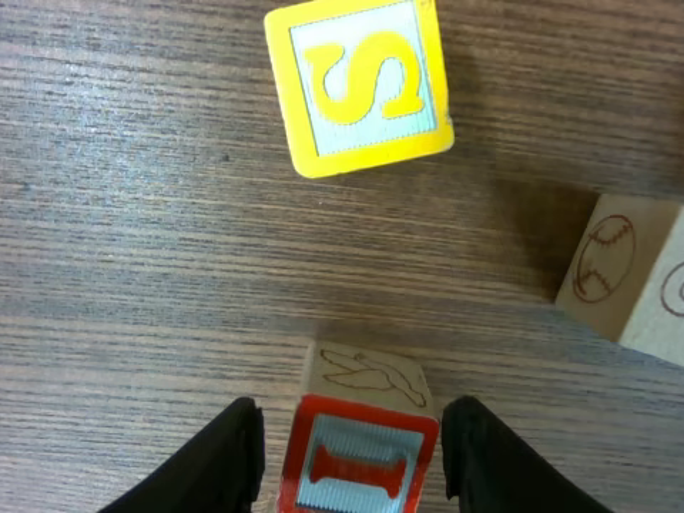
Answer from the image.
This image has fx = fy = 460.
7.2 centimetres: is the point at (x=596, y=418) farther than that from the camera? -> Yes
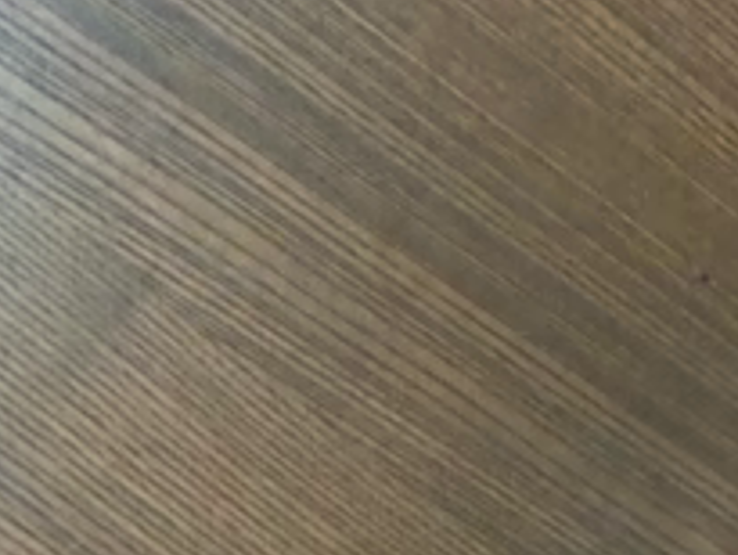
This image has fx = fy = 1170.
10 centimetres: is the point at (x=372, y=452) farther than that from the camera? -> Yes
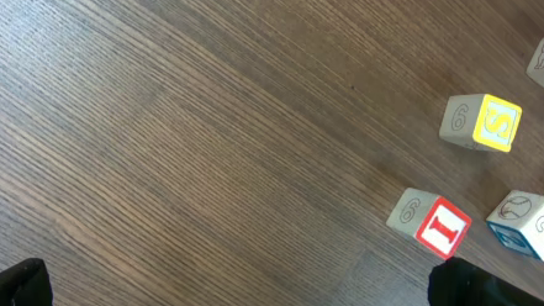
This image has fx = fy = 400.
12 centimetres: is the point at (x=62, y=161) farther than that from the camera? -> Yes
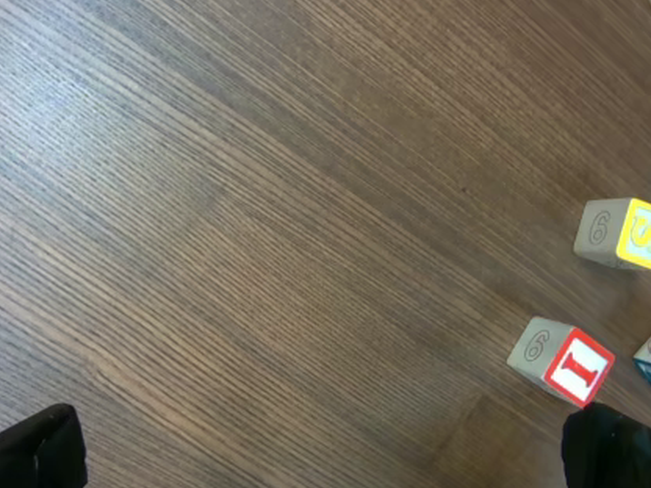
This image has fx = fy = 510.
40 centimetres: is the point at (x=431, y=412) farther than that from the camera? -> No
